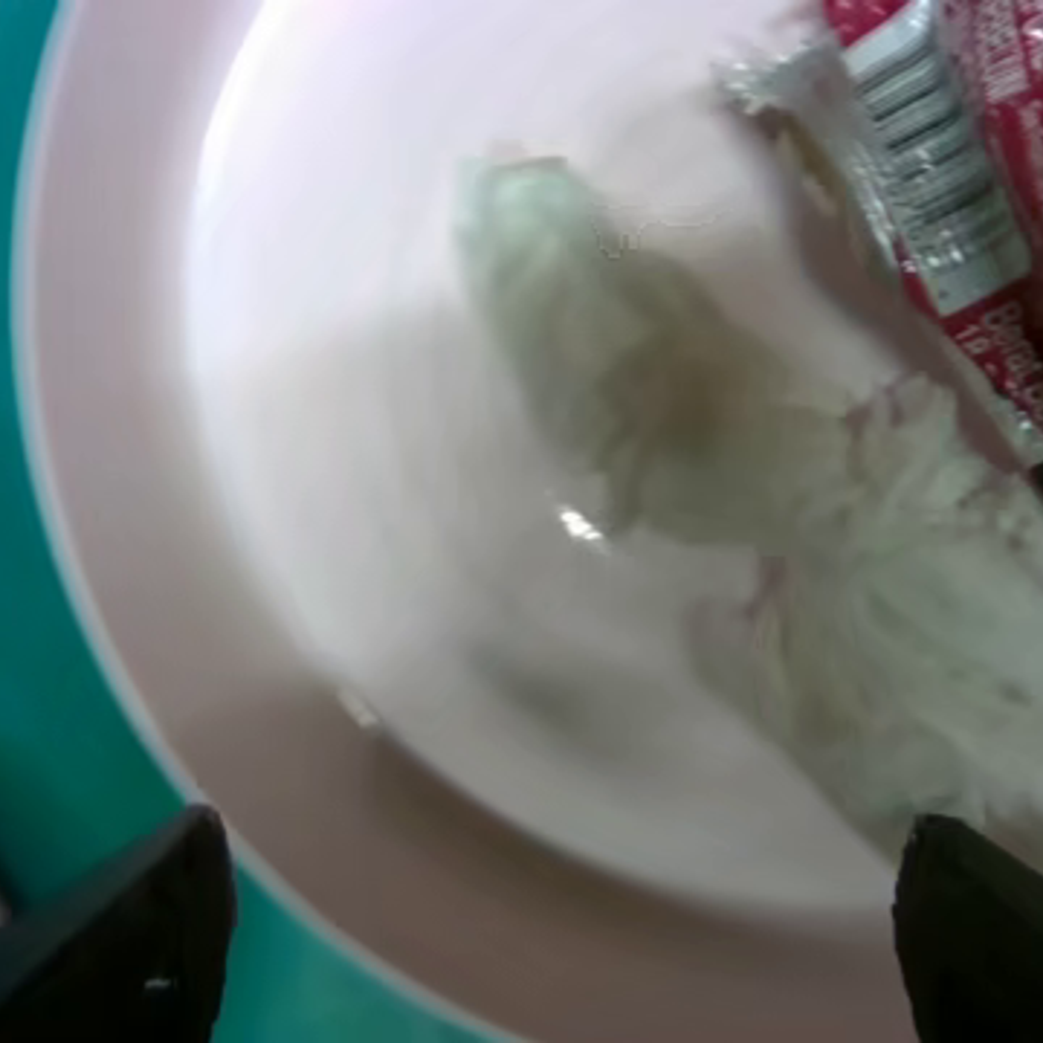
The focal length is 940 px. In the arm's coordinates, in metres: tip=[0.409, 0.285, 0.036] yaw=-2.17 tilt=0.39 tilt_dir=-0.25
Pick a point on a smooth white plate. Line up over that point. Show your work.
Smooth white plate: at (267, 401)
Where the gripper would land: (589, 771)
Offset right in the picture ≈ -0.044 m
Offset up in the picture ≈ 0.049 m
Picture right, in the arm's axes = (cos(yaw), sin(yaw)) = (cos(-2.17), sin(-2.17)) = (-0.564, -0.826)
Picture up, in the arm's axes = (-sin(yaw), cos(yaw)) = (0.826, -0.564)
Move = offset right × picture right + offset up × picture up = -0.044 × (-0.564, -0.826) + 0.049 × (0.826, -0.564) = (0.065, 0.009) m
New position = tip + move = (0.409, 0.285) + (0.065, 0.009) = (0.474, 0.294) m
Length of the move = √(0.065² + 0.009²) = 0.066 m
Already lined up (within 0.02 m)? 0.066 ≥ 0.02, so no
